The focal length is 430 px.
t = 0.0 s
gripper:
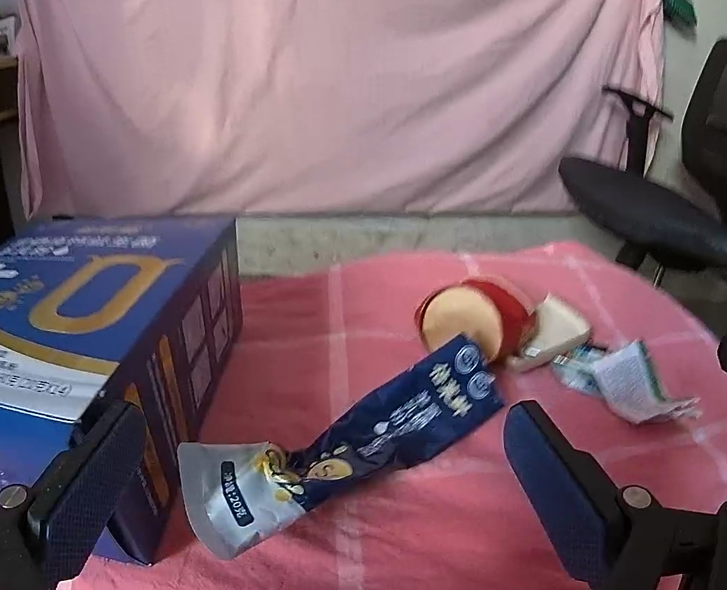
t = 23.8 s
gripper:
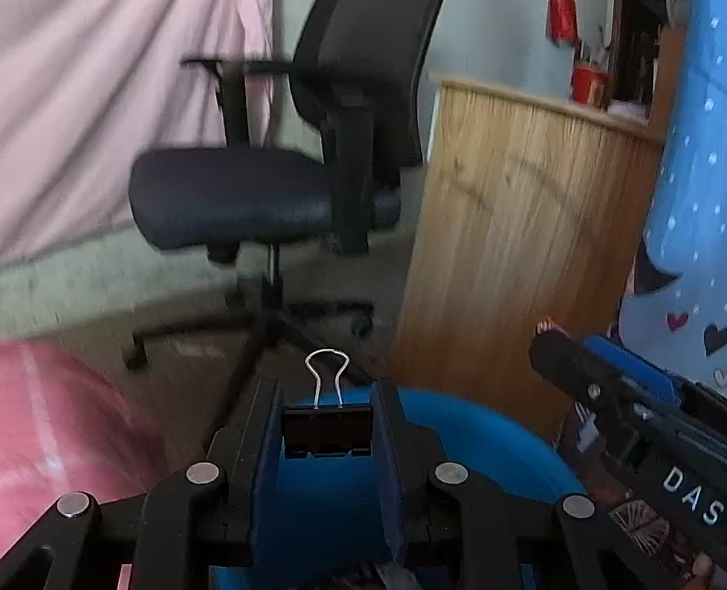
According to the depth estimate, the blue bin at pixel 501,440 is 33.6 cm from the camera.
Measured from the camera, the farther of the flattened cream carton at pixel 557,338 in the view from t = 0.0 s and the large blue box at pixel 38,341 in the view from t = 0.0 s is the flattened cream carton.
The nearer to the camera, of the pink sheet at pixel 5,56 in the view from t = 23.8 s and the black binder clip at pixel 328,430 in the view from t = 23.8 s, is the black binder clip.
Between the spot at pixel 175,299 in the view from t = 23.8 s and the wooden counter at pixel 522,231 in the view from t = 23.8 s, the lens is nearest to the wooden counter at pixel 522,231 in the view from t = 23.8 s.
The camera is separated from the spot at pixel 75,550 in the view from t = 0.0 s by 5.6 cm.
